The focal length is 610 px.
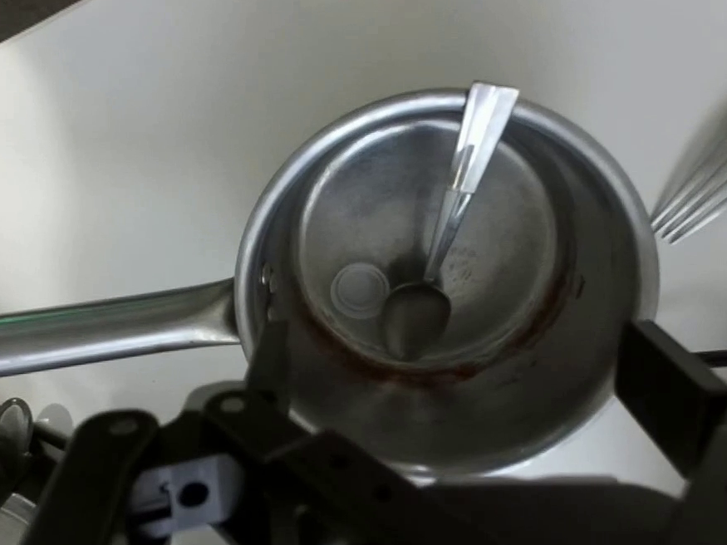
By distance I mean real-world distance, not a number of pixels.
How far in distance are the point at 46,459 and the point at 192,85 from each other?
231 mm

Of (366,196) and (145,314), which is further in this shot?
(366,196)

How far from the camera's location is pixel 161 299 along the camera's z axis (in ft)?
0.718

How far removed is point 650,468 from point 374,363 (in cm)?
16.6

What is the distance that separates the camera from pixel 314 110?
0.288 m

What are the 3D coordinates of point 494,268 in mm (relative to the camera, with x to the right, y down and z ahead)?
(63, -2, 298)

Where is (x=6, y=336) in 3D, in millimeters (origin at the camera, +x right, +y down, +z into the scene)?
(-115, 21, 193)

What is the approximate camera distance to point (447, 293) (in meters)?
0.303

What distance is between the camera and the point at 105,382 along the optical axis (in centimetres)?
33.8

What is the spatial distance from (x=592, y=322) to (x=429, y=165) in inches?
3.94

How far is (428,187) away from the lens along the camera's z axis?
28.9 cm

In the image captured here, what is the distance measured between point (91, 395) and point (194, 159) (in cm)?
15.1

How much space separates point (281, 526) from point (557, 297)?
0.223m

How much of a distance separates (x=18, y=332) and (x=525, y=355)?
0.216 metres

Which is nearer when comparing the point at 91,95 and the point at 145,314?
the point at 145,314

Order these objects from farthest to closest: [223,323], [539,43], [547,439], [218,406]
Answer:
[539,43] → [547,439] → [223,323] → [218,406]

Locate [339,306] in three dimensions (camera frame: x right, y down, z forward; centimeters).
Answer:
(-1.2, 1.7, 30.0)

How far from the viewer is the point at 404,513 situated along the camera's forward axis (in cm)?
8.0

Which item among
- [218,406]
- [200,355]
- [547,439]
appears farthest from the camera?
[200,355]

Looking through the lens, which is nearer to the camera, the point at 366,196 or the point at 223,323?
the point at 223,323

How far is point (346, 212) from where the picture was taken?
0.297 metres

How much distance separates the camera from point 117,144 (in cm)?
29.6

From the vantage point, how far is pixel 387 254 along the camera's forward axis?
298 millimetres
